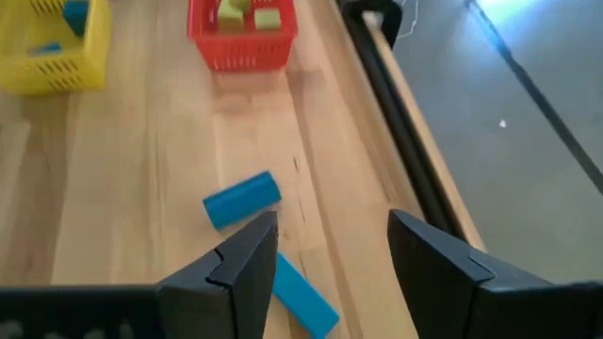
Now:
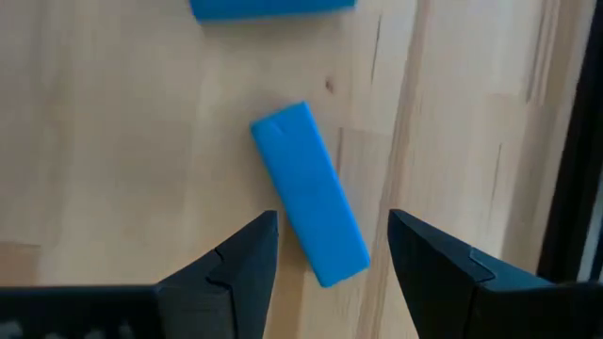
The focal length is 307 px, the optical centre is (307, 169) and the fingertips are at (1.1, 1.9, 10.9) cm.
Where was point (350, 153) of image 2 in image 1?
[308, 263]
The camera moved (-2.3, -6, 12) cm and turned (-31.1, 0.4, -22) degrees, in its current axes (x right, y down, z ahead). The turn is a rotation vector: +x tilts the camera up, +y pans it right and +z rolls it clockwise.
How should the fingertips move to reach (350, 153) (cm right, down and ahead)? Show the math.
In image 1: (308, 263)
Lens distortion: small
Corrected for the turn = (308, 263) rotated by (31.1, -0.4, 22) degrees = (303, 89)
Parallax in y = 89 - 153 = -64 px
Pixels from centre = 89 - 169 = -80 px
Depth = (focal length * move down - pixels from centre * move ahead) / parallax = (307 * (-6) - (-80) * 12) / (-64) = (-1842 - (-960)) / (-64) = -882 / (-64) = 13.8 cm
Right of the camera = (x - centre x) * depth / focal length = (350 - 307) * 13.8 / 307 = 1.9 cm
Down from the camera = (y - centre y) * depth / focal length = (153 - 169) * 13.8 / 307 = -0.7 cm
Offset = (right, down, depth) - fingertips = (1.9, -0.7, 13.8) - (1.1, 1.9, 10.9) = (0.8, -2.6, 2.9) cm
Between the fingers? no
